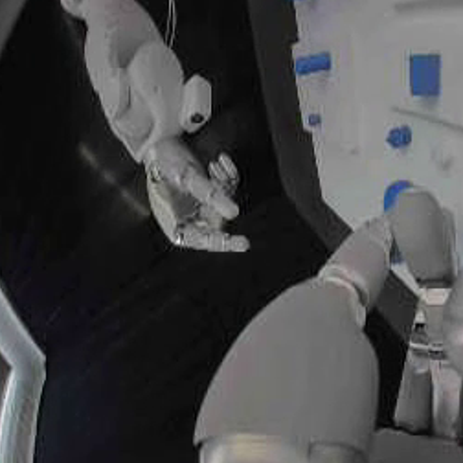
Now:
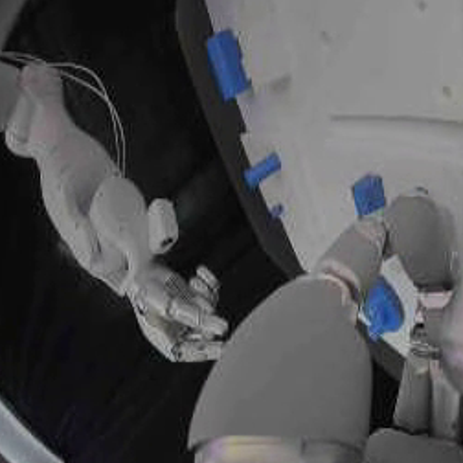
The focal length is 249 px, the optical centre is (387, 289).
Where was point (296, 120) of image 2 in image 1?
[357, 18]
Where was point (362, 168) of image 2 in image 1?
[420, 50]
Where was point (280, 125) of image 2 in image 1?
[337, 27]
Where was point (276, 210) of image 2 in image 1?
[311, 120]
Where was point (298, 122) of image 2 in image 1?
[358, 19]
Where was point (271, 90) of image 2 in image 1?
out of view
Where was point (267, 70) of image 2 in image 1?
out of view
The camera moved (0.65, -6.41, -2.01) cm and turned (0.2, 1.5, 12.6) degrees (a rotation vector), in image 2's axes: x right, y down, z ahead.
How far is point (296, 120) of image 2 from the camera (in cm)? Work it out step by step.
Same point in image 1: (357, 18)
Lens distortion: too large to triangulate
Depth by eye ≈ 19.1 cm
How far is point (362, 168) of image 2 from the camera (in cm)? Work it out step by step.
Same point in image 1: (420, 50)
Lens distortion: too large to triangulate
Depth by eye ≈ 15.7 cm
